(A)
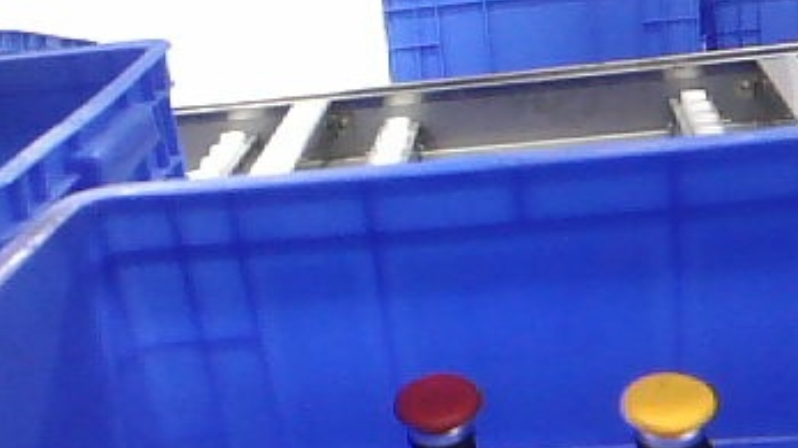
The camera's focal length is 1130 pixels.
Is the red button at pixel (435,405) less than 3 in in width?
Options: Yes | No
Yes
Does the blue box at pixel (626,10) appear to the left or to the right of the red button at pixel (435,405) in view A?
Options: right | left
right
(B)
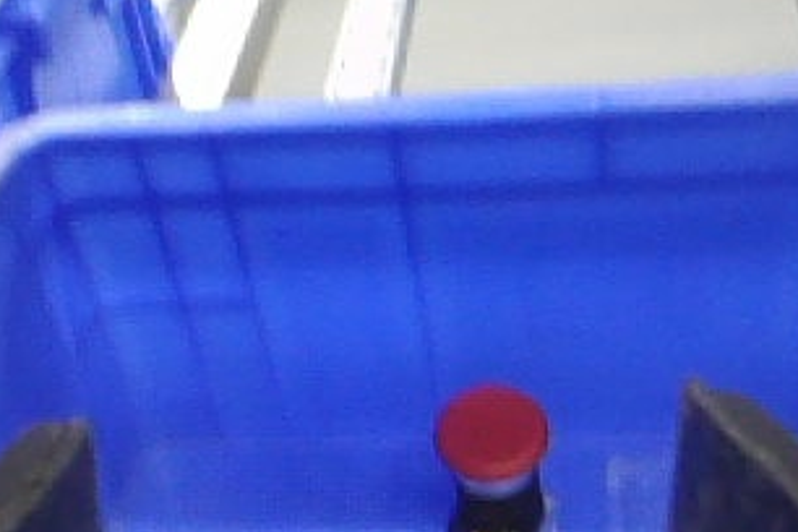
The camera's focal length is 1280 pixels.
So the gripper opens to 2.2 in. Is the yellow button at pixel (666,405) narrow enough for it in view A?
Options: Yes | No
Yes
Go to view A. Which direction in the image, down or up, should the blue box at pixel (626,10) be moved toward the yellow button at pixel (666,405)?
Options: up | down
down
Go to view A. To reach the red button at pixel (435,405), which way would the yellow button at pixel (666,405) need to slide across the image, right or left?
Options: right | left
left
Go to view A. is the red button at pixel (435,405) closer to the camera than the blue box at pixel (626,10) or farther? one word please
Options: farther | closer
closer
